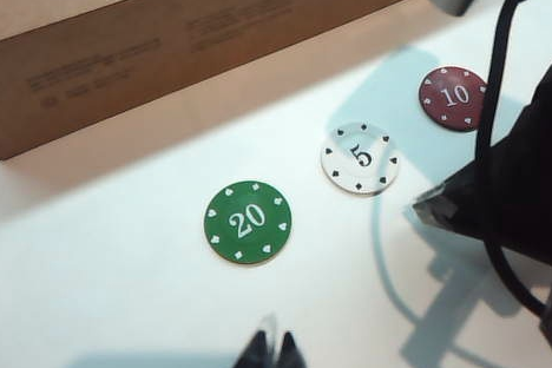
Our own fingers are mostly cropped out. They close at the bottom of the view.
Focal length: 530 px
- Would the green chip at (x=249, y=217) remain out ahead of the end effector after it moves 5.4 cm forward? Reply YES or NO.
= YES
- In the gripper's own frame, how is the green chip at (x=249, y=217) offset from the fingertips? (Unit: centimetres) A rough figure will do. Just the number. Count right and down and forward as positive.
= (-3, 7, 13)
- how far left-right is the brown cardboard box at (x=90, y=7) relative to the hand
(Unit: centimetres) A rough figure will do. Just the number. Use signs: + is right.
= -8
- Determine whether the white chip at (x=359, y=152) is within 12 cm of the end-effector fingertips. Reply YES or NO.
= NO
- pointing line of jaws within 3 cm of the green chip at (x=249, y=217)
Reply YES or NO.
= NO
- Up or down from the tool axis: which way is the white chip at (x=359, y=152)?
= down
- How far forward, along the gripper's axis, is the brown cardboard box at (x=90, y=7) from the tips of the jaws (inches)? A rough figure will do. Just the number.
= 5
